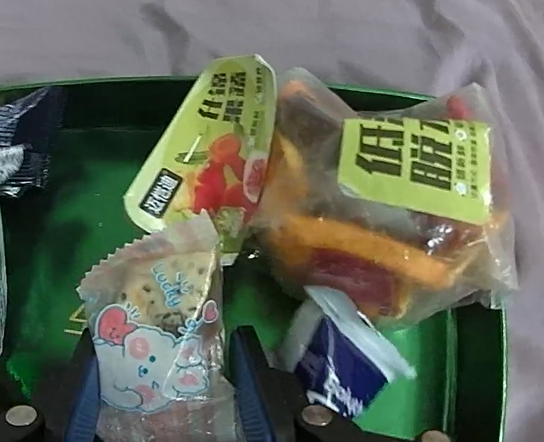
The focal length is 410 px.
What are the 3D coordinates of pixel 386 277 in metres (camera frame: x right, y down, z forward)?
(0.031, 0.014, 0.106)

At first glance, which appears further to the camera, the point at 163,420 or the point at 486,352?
the point at 486,352

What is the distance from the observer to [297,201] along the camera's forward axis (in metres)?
0.11

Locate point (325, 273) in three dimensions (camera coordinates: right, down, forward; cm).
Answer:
(1.5, 1.4, 11.4)

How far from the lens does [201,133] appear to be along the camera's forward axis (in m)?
0.14

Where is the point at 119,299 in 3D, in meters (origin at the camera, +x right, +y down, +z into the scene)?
(-0.042, 0.022, 0.106)

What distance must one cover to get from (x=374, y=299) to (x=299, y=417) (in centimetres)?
4.4

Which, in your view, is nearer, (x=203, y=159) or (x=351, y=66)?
(x=203, y=159)

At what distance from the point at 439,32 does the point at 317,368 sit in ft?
0.60

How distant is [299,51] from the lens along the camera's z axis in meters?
0.19

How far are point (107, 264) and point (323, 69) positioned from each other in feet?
0.43

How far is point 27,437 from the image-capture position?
60 millimetres

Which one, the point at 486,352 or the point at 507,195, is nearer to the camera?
the point at 507,195

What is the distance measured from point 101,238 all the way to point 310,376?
9.8cm

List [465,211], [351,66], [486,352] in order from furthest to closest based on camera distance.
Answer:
[351,66] → [486,352] → [465,211]

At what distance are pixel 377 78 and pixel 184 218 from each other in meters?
0.12

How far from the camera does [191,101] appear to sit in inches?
5.47

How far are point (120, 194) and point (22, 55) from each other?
0.11 m

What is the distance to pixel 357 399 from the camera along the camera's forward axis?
4.17 inches

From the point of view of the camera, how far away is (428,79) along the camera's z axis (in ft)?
0.59

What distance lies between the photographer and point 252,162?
126 millimetres

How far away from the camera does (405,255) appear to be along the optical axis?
0.334 ft

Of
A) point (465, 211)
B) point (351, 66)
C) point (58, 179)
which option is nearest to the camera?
point (465, 211)
